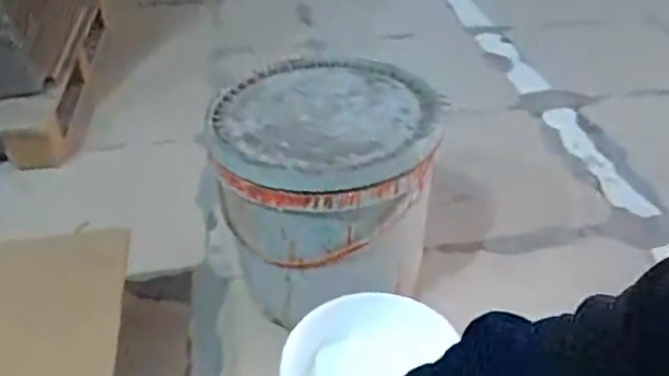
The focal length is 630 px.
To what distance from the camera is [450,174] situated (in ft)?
4.286

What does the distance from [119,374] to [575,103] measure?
1208 millimetres

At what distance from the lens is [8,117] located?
4.376 feet

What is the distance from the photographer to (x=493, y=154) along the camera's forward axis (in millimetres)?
1269

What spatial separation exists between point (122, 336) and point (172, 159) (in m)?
0.717

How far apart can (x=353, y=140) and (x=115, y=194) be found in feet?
2.670

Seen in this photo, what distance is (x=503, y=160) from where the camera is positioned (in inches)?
50.29

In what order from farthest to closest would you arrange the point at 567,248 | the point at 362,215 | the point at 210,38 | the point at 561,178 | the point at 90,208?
the point at 210,38 → the point at 90,208 → the point at 561,178 → the point at 567,248 → the point at 362,215

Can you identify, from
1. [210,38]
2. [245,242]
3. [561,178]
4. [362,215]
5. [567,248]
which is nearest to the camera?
[362,215]

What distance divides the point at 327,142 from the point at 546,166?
0.650 metres

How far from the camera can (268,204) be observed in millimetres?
814

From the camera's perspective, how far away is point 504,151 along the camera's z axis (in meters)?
1.280

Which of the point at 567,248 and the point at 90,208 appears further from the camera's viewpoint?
the point at 90,208

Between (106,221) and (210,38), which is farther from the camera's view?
(210,38)

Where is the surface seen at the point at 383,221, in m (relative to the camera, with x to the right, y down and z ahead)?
(0.067, 0.046, 0.859)

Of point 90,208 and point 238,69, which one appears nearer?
point 90,208

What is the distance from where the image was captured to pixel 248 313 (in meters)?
1.011

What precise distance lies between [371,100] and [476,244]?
0.370 metres

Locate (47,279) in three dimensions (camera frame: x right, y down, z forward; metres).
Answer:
(-0.407, 0.129, 0.887)

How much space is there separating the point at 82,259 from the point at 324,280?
351 millimetres

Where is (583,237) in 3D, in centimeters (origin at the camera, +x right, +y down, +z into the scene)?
(44.8, 9.0, 112.6)

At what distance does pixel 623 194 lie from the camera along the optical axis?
126.1 centimetres

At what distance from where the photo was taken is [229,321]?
39.49 inches
